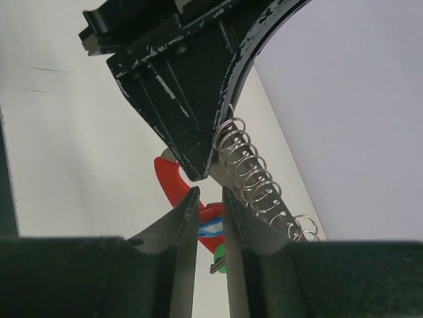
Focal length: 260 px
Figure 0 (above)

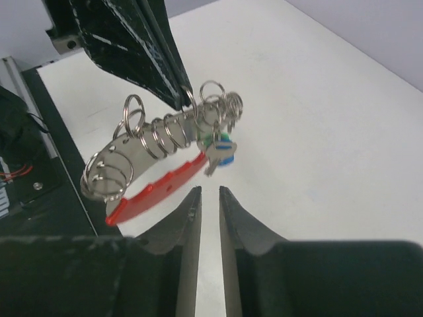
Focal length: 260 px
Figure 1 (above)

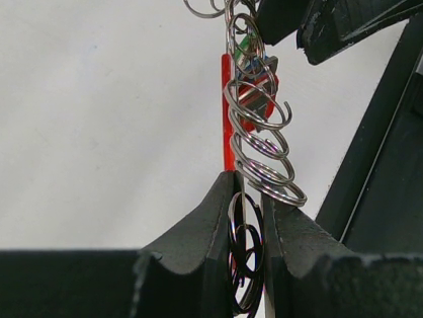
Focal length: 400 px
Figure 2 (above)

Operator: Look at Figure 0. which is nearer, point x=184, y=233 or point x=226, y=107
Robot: Point x=184, y=233
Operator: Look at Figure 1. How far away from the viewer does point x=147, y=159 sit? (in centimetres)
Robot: 14.6 cm
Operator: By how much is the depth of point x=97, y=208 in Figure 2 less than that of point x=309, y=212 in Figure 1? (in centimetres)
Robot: 5.7 cm
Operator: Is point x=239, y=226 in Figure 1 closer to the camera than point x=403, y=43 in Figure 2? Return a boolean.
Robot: True
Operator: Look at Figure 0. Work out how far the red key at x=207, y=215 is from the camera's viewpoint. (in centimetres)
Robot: 18.4 cm
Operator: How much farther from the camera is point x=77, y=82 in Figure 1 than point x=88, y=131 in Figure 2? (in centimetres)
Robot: 17.0 cm
